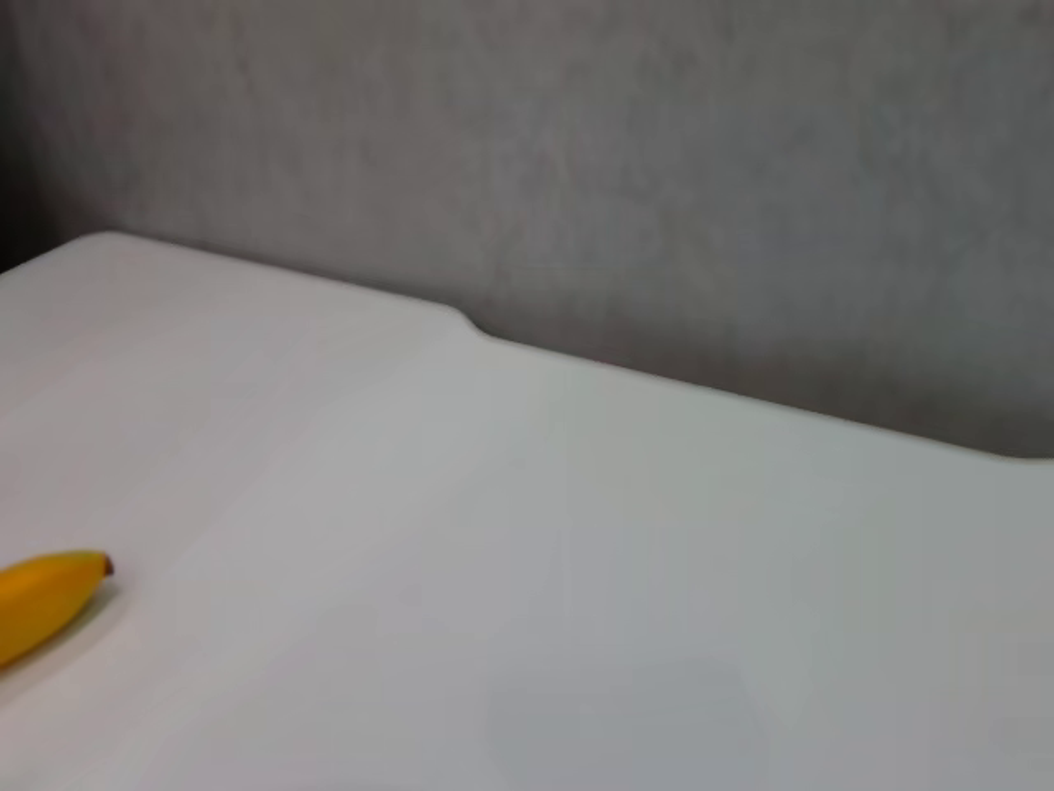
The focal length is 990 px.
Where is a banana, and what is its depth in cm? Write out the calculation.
Location: (45, 589)
Edge pixels: (23, 562), (63, 625)
Span in pixels = √((63 - 23)² + (625 - 562)²) = 75 px
True span ≈ 3.2 cm
Depth = focal length × true span / span in pixels = 990 × 3.2 / 75 = 42.2 cm
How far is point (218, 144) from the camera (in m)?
0.691
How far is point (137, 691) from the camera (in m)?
0.416
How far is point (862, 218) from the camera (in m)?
0.511
